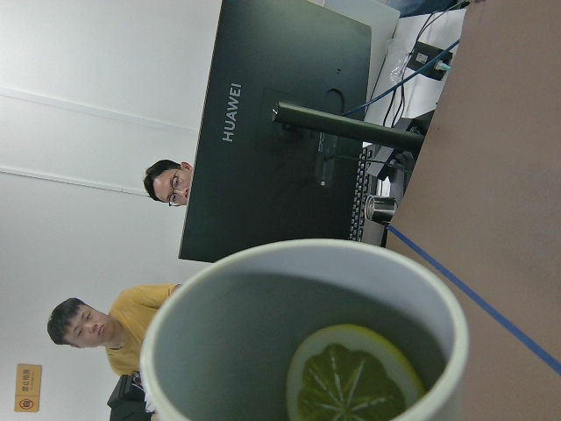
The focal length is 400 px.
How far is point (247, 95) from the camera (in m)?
0.733
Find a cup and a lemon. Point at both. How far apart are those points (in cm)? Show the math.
Cup: at (223, 339), depth ~ 14.6 cm
Lemon: at (349, 374), depth ~ 13.7 cm
Offset in the image plane ~ 4.5 cm
Depth offset = 14.6 - 13.7 = 0.9 cm
Total distance = sqrt(offset in the image plane**2 + depth offset**2) = sqrt(4.5**2 + 0.9**2) = 4.6 cm
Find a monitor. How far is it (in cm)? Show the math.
Location: (273, 181)
Opposite edges: (202, 123), (361, 147)
Apparent size = sqrt((361 - 202)**2 + (147 - 123)**2) = 161 px
Physical size ~ 31.9 cm
Depth = focal length * physical size / apparent size = 400 * 31.9 / 161 = 79.3 cm
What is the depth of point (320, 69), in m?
0.792
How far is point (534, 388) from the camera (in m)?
0.417
